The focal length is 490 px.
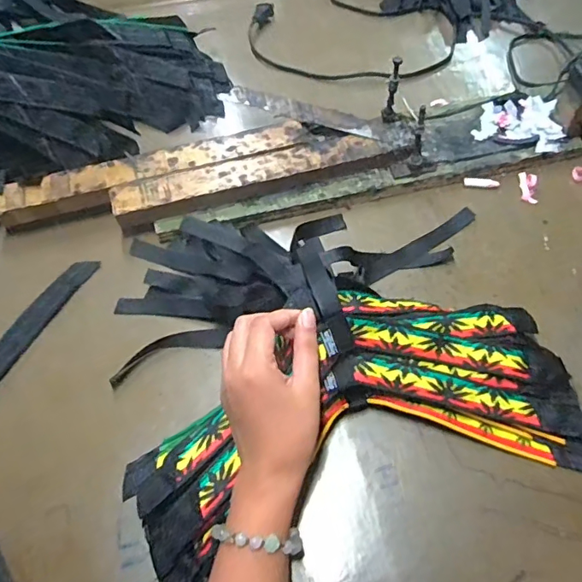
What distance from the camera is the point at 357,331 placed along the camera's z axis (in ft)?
1.28

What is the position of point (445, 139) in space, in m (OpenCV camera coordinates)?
(0.179, -0.175, 0.557)

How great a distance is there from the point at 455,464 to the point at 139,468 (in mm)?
254

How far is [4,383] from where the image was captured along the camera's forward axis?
1.508 feet

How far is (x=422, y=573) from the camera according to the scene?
356mm

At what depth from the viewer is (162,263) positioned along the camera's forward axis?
516mm

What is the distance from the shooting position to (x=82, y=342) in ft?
1.56

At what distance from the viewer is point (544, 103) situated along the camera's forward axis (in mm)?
560

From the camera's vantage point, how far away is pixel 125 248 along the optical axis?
20.95 inches

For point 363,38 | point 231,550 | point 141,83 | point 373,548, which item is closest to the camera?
point 231,550

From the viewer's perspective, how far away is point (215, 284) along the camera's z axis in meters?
0.49

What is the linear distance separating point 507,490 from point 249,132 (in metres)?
0.43

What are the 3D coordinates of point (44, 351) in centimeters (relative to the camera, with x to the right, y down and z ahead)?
(-22.4, 5.5, 47.1)

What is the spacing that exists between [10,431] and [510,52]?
0.73 metres

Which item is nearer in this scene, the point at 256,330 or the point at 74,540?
the point at 256,330

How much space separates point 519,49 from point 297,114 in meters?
0.35

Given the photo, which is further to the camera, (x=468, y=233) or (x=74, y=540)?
(x=468, y=233)

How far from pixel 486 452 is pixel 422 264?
7.47 inches

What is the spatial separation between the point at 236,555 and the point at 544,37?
0.73m

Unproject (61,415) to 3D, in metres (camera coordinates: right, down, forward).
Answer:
(-0.196, 0.107, 0.441)

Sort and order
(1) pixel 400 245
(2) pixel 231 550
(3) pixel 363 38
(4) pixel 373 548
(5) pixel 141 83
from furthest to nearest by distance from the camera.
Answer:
(3) pixel 363 38, (5) pixel 141 83, (1) pixel 400 245, (4) pixel 373 548, (2) pixel 231 550

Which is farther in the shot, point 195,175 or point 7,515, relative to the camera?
point 195,175

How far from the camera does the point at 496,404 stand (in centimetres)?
39.2
